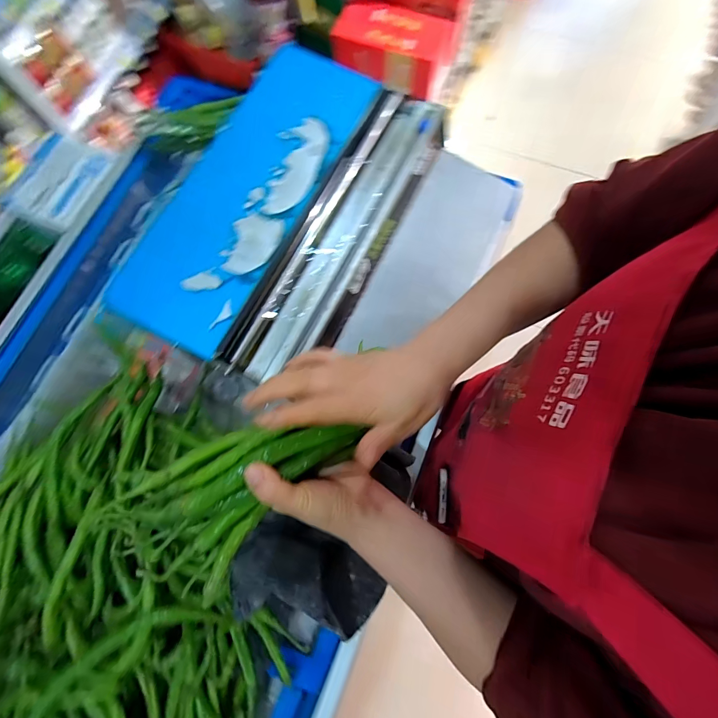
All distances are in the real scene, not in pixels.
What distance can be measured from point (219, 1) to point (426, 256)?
4.573 feet

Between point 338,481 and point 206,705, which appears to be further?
point 206,705

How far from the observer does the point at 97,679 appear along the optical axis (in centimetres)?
41.0

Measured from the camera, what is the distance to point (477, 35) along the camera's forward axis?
5.484ft

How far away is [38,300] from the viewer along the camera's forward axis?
70.2 centimetres

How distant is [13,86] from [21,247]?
474mm

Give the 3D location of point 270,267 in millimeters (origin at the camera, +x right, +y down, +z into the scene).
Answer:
(-120, -124, 475)

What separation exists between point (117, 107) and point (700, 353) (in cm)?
182.0

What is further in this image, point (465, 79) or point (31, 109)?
point (465, 79)

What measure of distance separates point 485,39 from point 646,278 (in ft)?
7.055

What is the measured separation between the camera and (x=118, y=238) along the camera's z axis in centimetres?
74.9

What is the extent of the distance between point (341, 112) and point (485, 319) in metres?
0.421

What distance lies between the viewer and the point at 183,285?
1.501 feet

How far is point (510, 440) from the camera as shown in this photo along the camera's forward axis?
0.256 m

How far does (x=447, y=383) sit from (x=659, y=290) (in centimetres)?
14.7

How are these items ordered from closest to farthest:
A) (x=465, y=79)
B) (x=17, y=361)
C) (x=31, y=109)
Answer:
(x=17, y=361) < (x=31, y=109) < (x=465, y=79)

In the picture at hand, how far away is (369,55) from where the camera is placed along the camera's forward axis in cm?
104.0

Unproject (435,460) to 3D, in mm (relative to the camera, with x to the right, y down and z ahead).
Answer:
(134, 178, 617)

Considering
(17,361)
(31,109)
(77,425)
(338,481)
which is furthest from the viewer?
(31,109)

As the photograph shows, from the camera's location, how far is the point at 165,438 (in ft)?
1.734

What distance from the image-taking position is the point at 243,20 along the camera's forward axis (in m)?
1.136

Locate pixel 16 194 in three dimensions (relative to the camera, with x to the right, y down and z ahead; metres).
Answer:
(-0.748, -0.360, 0.768)

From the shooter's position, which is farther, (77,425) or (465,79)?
(465,79)
